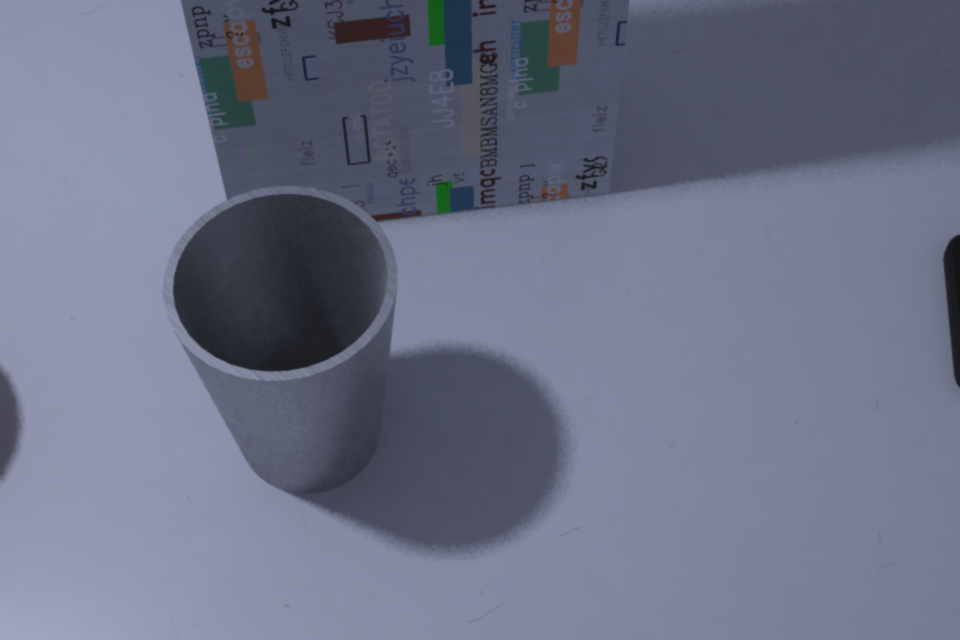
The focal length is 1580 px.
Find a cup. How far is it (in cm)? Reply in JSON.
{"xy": [288, 314], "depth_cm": 52.7}
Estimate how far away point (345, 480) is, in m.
0.531
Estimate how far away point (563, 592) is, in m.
0.512
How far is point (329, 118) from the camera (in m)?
0.538
